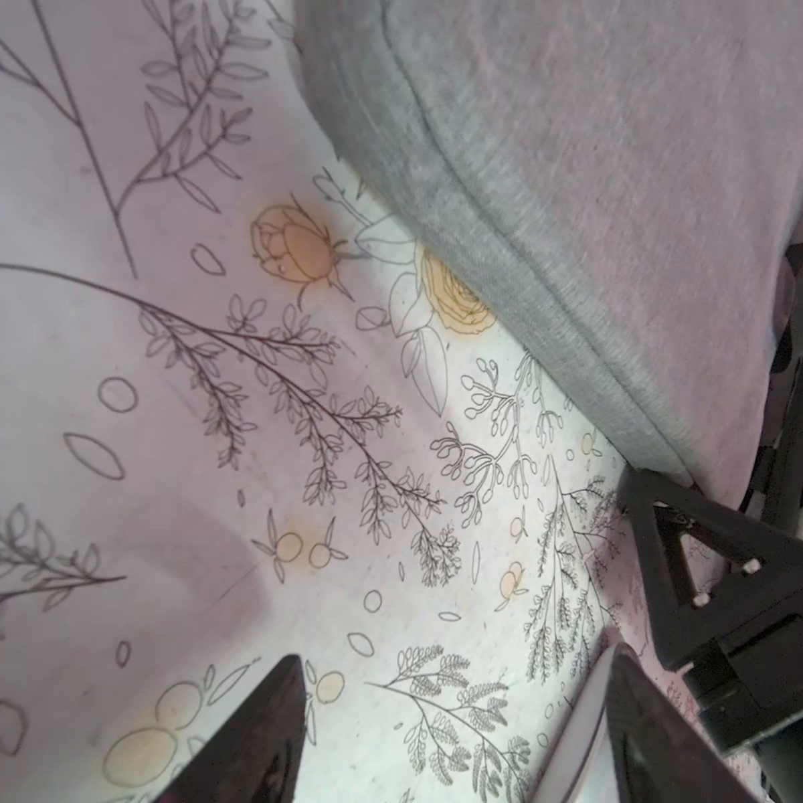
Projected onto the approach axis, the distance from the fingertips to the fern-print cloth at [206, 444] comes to 2.0 cm.
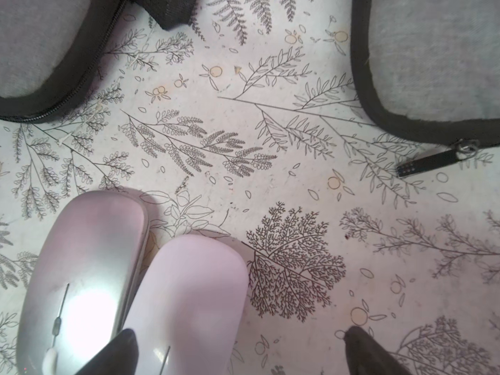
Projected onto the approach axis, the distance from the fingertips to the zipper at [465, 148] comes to 6.4 cm.
